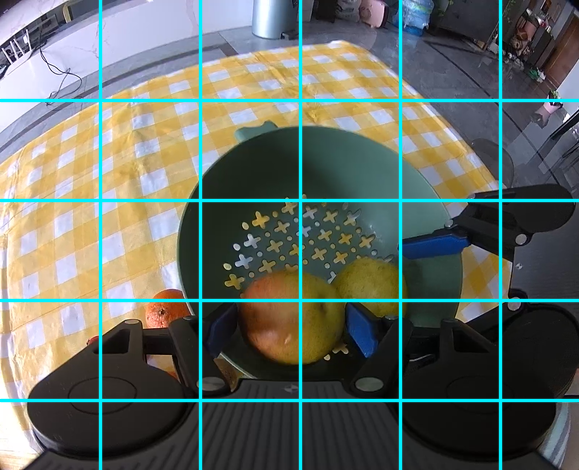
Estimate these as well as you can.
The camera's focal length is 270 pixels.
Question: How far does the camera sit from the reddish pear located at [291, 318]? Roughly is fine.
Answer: 127 millimetres.

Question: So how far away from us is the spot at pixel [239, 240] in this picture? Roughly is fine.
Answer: 236 millimetres.

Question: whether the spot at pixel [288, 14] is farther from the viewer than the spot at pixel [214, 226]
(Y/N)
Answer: Y.

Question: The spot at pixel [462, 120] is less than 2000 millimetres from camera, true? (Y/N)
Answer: Y.

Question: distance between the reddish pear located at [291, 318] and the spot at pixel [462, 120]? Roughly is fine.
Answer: 1461 millimetres.

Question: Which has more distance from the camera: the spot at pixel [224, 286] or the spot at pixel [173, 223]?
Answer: The spot at pixel [173, 223].

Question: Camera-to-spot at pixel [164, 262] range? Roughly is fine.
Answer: 226 millimetres.

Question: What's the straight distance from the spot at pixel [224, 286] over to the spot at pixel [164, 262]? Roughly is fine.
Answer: 70 millimetres.

